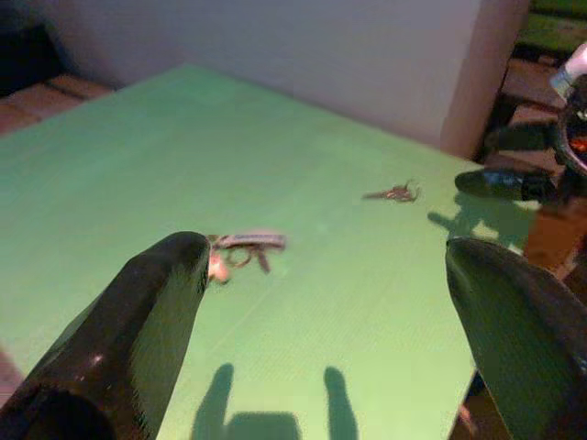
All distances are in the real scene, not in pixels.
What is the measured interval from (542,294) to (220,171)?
39.1 cm

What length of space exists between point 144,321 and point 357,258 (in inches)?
11.44

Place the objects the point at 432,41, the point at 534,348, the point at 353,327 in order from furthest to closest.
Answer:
the point at 432,41
the point at 353,327
the point at 534,348

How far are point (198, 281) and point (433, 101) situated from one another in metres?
0.431

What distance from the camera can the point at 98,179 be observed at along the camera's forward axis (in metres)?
0.419

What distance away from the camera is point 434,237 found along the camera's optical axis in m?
0.362

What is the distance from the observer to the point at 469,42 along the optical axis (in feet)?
1.284

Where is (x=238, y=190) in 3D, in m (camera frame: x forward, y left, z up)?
(0.405, 0.064, 0.036)

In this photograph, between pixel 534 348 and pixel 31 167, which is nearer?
pixel 534 348

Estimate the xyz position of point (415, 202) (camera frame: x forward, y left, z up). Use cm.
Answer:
(39.7, -12.4, 2.3)

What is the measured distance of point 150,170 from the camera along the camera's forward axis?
1.407 ft

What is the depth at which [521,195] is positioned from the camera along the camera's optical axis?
11.13 inches

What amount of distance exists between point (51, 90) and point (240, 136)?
1.876 ft

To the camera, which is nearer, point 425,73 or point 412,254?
point 412,254

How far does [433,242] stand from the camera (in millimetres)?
359

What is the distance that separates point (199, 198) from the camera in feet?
1.295

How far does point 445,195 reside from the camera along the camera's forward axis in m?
0.405

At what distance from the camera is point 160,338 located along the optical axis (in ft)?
0.231

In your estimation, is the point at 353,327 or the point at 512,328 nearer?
the point at 512,328

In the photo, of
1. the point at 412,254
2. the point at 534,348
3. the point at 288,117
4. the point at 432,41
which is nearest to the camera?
the point at 534,348

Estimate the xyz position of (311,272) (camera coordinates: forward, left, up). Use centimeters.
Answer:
(32.9, -1.2, -4.3)

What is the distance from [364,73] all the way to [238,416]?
0.409 metres

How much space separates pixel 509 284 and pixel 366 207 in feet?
1.050
